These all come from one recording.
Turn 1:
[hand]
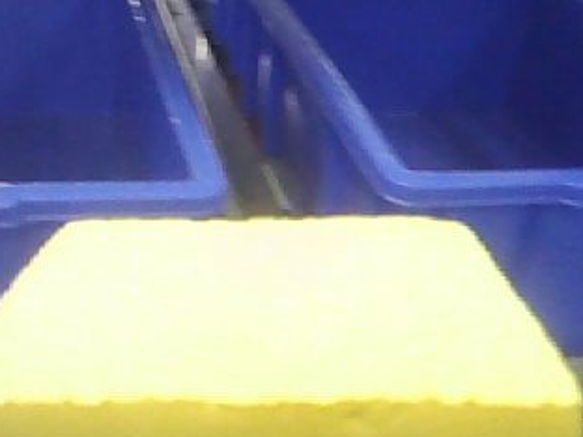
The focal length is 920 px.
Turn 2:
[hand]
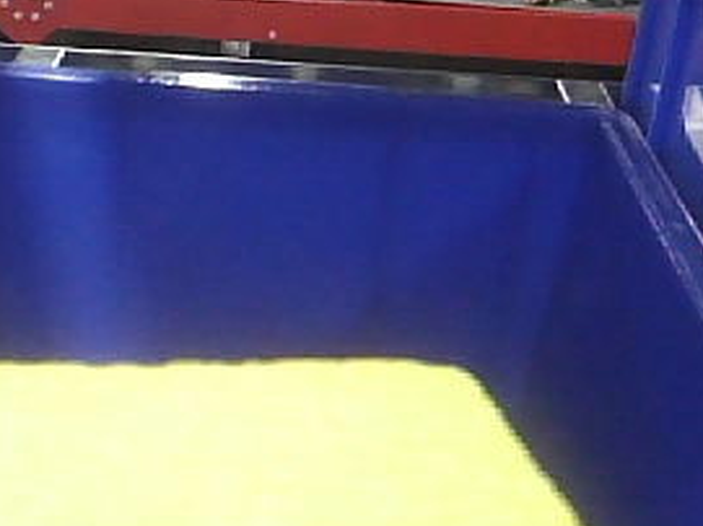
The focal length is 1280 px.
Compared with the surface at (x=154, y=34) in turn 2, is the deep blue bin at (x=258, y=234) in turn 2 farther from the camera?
No.
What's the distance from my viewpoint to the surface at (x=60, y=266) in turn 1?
Looking through the camera, the surface at (x=60, y=266) in turn 1 is about 9.6 cm away.
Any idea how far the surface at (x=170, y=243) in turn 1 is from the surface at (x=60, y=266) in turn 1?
The real-world distance between the surface at (x=170, y=243) in turn 1 and the surface at (x=60, y=266) in turn 1 is approximately 1.2 cm.
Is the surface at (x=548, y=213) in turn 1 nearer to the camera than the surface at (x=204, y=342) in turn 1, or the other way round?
Of the surface at (x=548, y=213) in turn 1 and the surface at (x=204, y=342) in turn 1, the one nearer the lens is the surface at (x=204, y=342) in turn 1.
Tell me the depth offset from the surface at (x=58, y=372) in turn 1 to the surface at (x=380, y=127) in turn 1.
The range offset of the surface at (x=380, y=127) in turn 1 beyond the surface at (x=58, y=372) in turn 1 is 94.0 cm.
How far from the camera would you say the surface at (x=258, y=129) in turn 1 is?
Looking through the camera, the surface at (x=258, y=129) in turn 1 is about 87.7 cm away.
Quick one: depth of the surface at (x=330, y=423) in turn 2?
The depth of the surface at (x=330, y=423) in turn 2 is 9.9 cm.
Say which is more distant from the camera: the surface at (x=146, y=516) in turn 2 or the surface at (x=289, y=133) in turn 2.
Comparing the surface at (x=289, y=133) in turn 2 and the surface at (x=146, y=516) in turn 2, the more distant object is the surface at (x=289, y=133) in turn 2.
